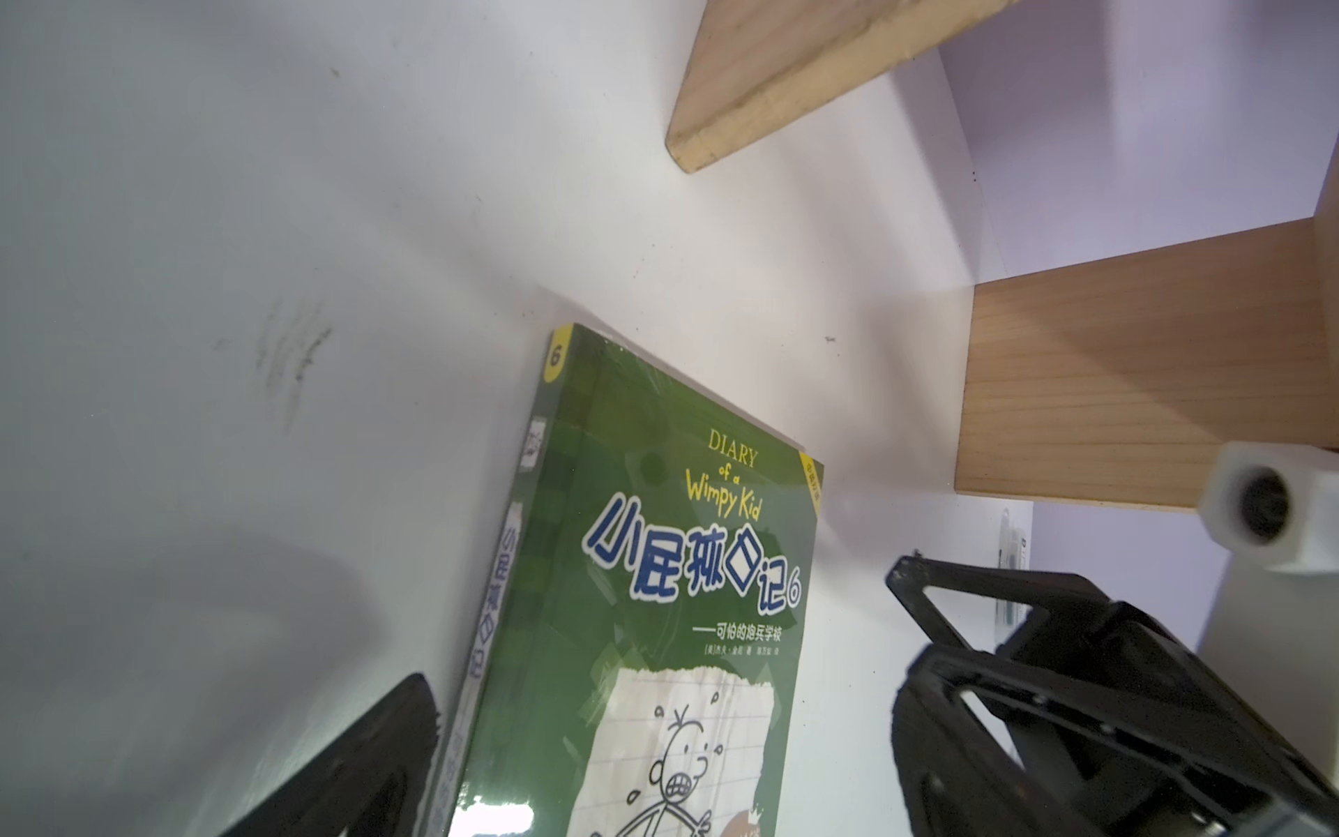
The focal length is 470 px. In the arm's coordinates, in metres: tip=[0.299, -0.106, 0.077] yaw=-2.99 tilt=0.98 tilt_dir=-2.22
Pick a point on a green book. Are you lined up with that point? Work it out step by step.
Green book: pixel (621, 727)
Where the gripper would land if lowered straight down: (557, 653)
Gap right in the image ≈ 0.023 m
Gap up in the image ≈ -0.024 m
Image right, in the arm's axes = (cos(yaw), sin(yaw)) = (cos(-2.99), sin(-2.99)) = (-0.989, -0.151)
Image up, in the arm's axes = (-sin(yaw), cos(yaw)) = (0.151, -0.989)
Move = gap right × image right + gap up × image up = 0.023 × (-0.989, -0.151) + (-0.024) × (0.151, -0.989) = (-0.026, 0.020) m
New position = tip + move = (0.299, -0.106) + (-0.026, 0.020) = (0.273, -0.086) m
Length of the move = √((-0.026)² + 0.020²) = 0.033 m
Lined up (within 0.02 m)? 0.033 ≥ 0.02, so no
